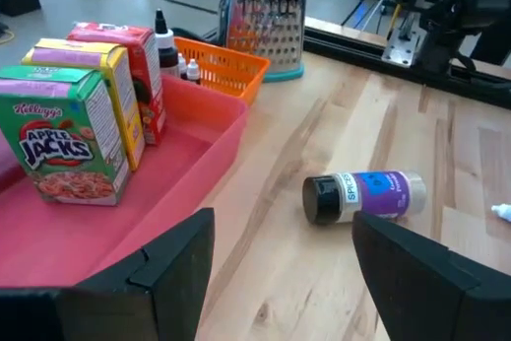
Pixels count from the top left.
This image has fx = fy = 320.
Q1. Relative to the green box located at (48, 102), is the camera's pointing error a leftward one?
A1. No

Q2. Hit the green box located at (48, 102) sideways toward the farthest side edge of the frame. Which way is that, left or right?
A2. Right

